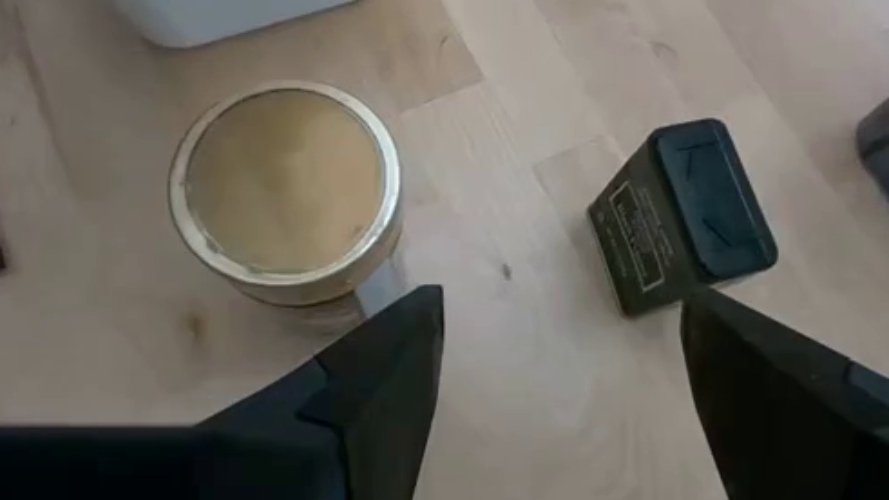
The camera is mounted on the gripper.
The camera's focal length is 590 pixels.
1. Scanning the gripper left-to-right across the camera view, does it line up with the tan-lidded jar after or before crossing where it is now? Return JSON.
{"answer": "before"}
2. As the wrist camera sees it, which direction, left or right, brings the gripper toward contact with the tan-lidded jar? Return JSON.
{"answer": "left"}
